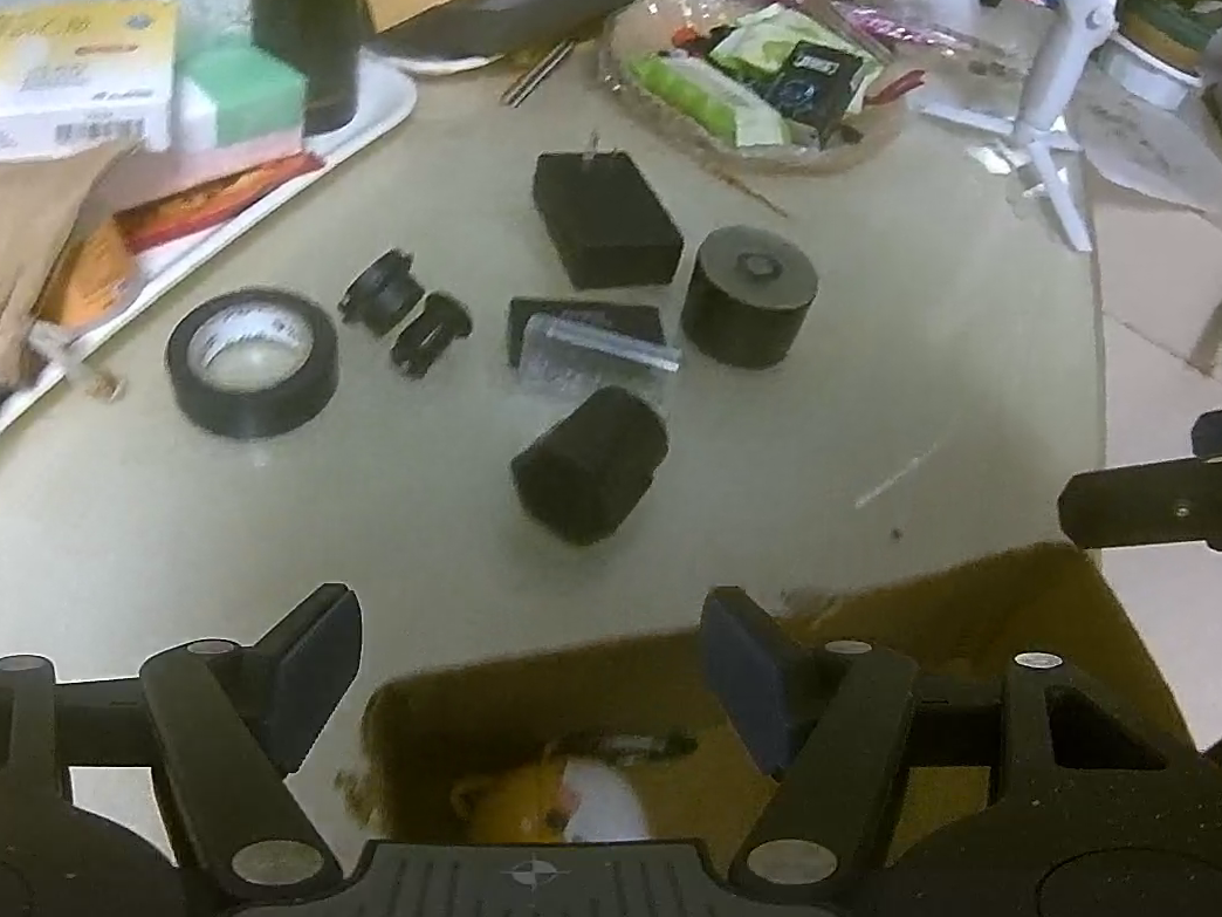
If the camera swivels sideways, in which direction, right or left, is the tape roll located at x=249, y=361 lost before it is ever centred?
a. right
b. left
Answer: a.
To find the tape roll in a copy of this photo flipped top-to-bottom, should you look on the right or left?
a. right
b. left
Answer: b.
